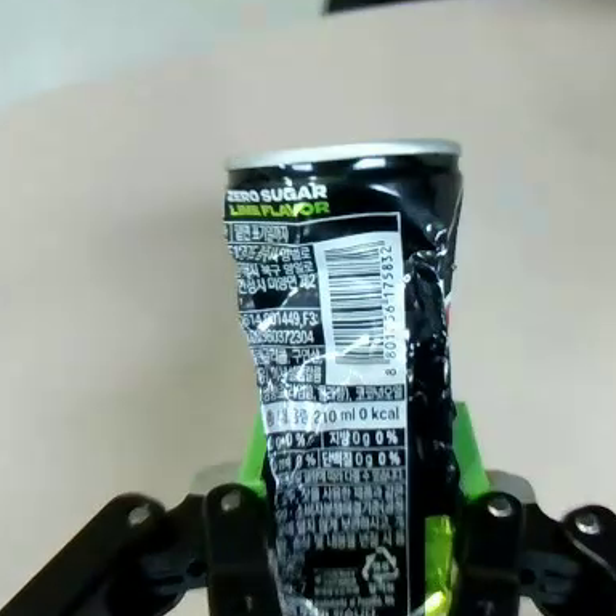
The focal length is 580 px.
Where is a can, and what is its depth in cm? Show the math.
Location: (340, 233)
Endpoints: (257, 383), (449, 383)
Span in the image = 449 − 257 = 192 px
Physical span ≈ 3.9 cm
Distance = focal length × physical span / span in the image = 580 × 3.9 / 192 = 11.8 cm
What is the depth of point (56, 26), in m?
1.077
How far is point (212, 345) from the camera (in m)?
0.254
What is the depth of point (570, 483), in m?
0.268
